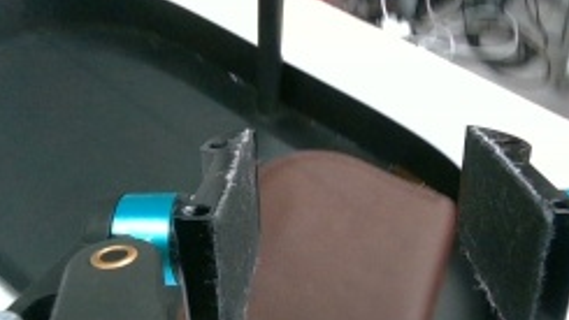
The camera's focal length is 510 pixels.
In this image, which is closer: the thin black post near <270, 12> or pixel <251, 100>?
thin black post near <270, 12>
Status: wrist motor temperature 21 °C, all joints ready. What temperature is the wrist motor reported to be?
The wrist motor is reported to be at 21 °C.
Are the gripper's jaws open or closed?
Open
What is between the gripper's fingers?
A flat brown object
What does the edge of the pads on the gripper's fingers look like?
Rough and fuzzy, with pale fibres
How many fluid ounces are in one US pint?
There are 16 US fluid ounces in one US pint.
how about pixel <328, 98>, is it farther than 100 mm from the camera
yes
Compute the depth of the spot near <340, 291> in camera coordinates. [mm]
170
